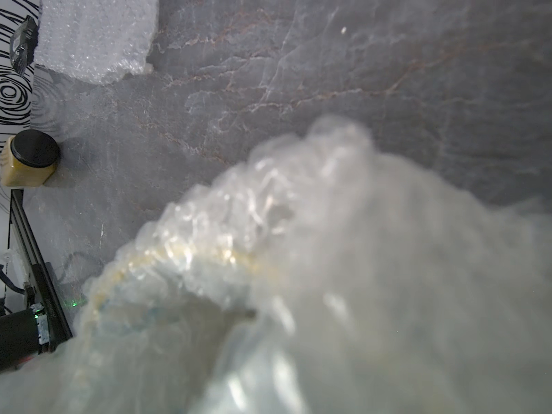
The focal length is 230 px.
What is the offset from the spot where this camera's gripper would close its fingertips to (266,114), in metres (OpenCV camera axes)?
(0.001, -0.094, 0.021)

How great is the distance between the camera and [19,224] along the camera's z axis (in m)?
0.417

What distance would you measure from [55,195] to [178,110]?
29.0 cm

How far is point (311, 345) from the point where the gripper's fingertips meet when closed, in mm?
41

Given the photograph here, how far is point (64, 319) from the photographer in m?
0.289

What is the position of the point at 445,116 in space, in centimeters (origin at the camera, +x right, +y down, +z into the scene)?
(5.6, -2.8, 8.0)

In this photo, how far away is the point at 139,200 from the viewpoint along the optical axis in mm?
182

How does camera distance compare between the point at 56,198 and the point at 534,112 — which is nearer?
the point at 534,112

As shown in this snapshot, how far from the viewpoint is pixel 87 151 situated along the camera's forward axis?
0.236 m

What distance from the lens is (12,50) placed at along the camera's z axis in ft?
0.994

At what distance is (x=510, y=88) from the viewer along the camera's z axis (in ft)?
0.238

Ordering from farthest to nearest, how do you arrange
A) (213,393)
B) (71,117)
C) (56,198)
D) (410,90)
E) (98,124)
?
(56,198) → (71,117) → (98,124) → (410,90) → (213,393)

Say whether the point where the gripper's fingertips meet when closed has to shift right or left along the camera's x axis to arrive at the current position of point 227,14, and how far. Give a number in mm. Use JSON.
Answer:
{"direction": "left", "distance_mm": 22}

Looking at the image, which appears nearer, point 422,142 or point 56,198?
point 422,142

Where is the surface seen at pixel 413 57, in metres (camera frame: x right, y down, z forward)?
(0.048, -0.049, 0.084)

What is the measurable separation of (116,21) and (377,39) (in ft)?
0.680

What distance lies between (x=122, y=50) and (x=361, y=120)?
0.584 feet

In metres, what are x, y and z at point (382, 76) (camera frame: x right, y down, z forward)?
(0.039, -0.046, 0.089)

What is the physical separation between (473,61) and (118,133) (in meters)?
0.238

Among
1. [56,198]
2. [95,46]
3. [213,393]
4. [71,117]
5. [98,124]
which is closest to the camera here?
[213,393]

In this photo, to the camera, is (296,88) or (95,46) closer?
(296,88)

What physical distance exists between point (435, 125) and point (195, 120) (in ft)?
0.408

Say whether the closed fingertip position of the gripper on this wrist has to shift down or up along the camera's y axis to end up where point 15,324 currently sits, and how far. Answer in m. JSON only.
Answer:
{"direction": "down", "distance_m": 0.088}

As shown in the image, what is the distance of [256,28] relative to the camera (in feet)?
0.386

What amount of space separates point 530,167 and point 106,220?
0.282m

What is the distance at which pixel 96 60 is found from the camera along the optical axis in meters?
0.182

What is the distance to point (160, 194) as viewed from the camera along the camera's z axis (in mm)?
166
